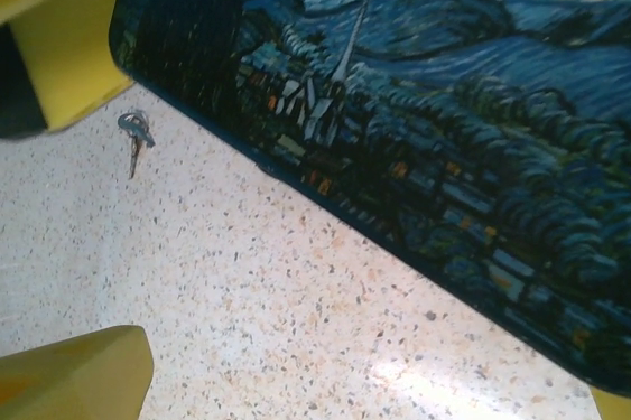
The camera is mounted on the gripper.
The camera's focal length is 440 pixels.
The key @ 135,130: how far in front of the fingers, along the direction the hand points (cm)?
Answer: 18.8 centimeters along the approach axis.
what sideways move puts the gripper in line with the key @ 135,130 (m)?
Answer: Roughly 0.142 meters to the left for the key @ 135,130.
